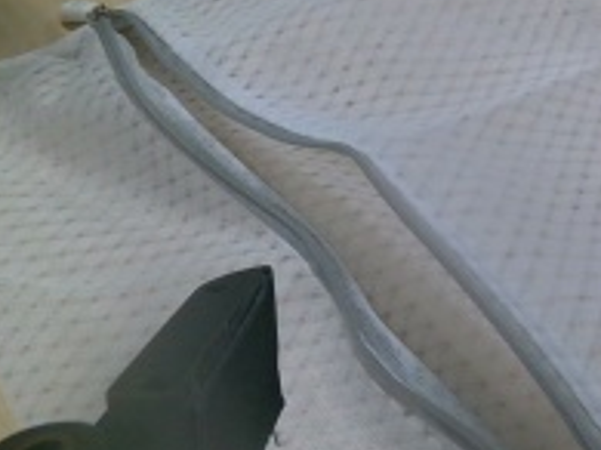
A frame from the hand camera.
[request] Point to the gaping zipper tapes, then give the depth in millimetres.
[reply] [445, 349], 164 millimetres
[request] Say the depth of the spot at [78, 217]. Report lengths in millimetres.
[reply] 212 millimetres
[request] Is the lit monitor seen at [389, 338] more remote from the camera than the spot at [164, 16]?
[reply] not found
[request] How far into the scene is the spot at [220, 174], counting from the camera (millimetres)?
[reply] 214 millimetres
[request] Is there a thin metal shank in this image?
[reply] no
